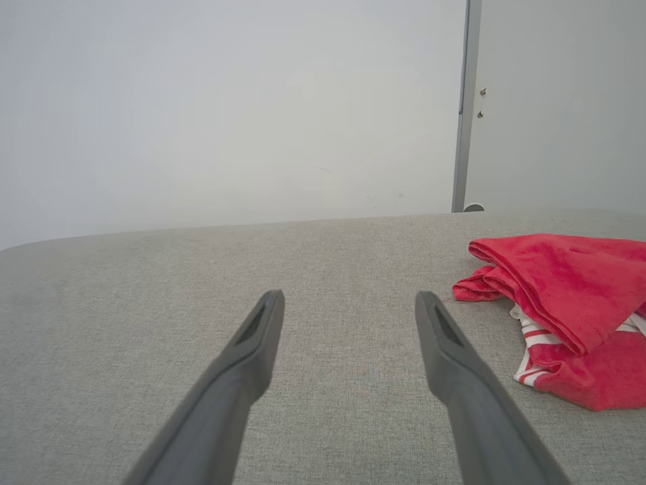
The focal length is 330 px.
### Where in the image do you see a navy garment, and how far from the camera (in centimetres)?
This image doesn't seem to have a navy garment in it.

### The spot at 279,199 is it farther from camera than the spot at 210,21? Return a boolean.
true

### Give a pixel on the tape, and its distance along the optical axis in centimetres.
I can't find the tape in this picture.

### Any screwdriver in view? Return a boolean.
false

### Give the pixel coordinates of the crumpled red jersey garment.
615,316

